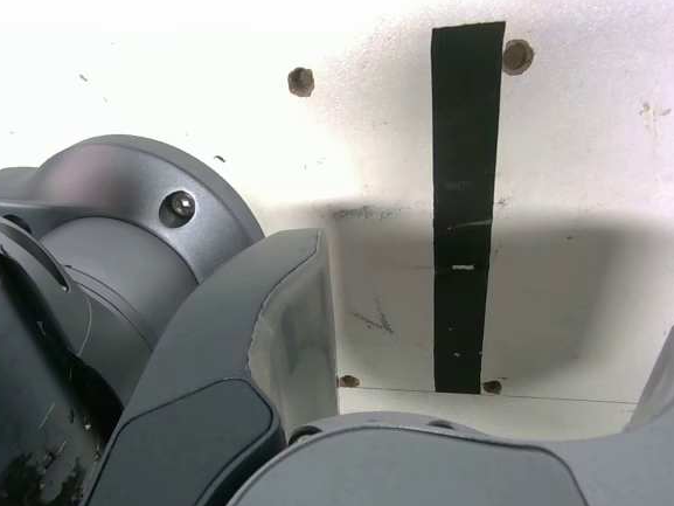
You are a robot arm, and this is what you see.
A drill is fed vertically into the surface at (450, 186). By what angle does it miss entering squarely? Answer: ~1°.
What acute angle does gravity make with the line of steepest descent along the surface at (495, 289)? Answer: ~90°.
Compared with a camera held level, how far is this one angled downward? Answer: ~57°.
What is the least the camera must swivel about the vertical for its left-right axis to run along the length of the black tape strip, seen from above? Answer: ~83°.
